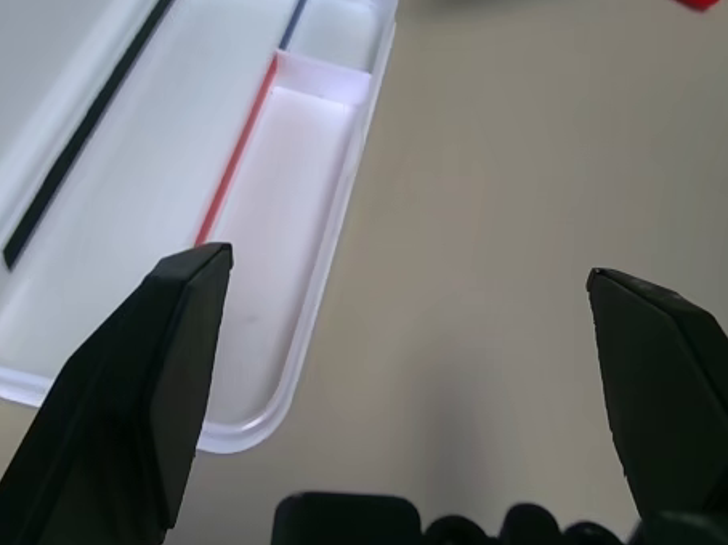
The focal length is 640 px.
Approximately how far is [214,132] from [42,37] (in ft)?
0.19

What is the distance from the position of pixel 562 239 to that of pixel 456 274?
0.04m

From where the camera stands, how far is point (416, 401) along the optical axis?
179 millimetres

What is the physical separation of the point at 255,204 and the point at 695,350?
14.3 cm

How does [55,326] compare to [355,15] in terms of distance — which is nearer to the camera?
[55,326]

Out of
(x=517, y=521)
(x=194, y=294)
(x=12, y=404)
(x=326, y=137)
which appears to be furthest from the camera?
(x=326, y=137)

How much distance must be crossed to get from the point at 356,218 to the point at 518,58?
112 millimetres

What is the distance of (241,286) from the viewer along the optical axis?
0.19 m

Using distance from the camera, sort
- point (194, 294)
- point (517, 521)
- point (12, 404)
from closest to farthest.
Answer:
point (517, 521), point (194, 294), point (12, 404)

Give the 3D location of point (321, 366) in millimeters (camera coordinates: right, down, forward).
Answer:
(-12, 26, 180)

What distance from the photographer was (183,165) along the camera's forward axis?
0.21 metres

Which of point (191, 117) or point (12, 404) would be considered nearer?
point (12, 404)

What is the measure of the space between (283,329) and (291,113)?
8.4cm

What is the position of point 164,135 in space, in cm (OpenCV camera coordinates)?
(-6.8, -4.7, 21.4)

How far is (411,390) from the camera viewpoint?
0.18 metres

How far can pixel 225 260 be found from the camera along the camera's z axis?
119mm

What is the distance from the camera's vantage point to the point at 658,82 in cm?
26.5

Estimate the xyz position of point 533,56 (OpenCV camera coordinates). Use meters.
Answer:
(0.071, -0.091, 0.263)

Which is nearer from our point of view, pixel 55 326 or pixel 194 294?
pixel 194 294

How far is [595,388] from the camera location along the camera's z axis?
190 mm

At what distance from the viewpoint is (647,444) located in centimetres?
9.5

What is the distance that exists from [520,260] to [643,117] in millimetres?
96

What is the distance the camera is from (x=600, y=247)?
21.7 cm
